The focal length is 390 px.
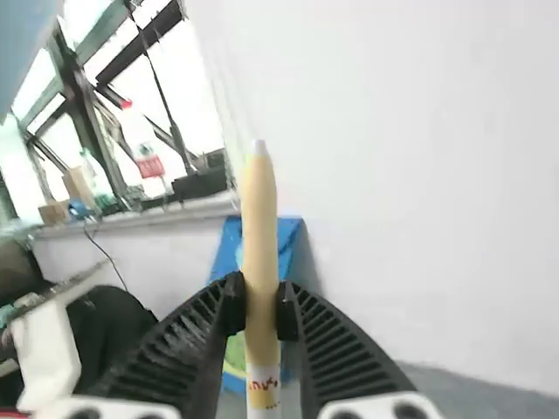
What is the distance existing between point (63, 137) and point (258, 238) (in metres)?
1.84

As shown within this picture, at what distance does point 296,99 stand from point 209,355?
0.49 metres

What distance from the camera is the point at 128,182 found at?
4.379 ft

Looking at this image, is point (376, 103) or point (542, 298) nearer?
point (542, 298)

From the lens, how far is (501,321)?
43.7cm

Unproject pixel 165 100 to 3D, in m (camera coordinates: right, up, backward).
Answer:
(-0.312, 0.277, -1.003)

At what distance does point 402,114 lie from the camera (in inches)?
17.61

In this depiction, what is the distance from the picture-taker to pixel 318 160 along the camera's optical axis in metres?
0.55

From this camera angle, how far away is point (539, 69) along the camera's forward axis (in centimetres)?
34.7

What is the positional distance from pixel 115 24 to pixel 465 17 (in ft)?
3.41

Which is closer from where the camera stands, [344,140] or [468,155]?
[468,155]

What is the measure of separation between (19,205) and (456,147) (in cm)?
225.4

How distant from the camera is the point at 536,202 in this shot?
37.9cm

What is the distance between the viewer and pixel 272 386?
13.5 cm

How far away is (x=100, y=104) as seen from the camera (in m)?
1.37

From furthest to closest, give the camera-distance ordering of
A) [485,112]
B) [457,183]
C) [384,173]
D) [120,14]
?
[120,14] → [384,173] → [457,183] → [485,112]

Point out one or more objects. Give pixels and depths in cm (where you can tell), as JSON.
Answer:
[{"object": "dark bag", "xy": [113, 332], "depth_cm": 82.4}, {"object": "blue box", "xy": [288, 254], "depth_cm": 58.2}, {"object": "window", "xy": [113, 113]}]

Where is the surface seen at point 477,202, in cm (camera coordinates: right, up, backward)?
(20.0, 0.7, -41.8)
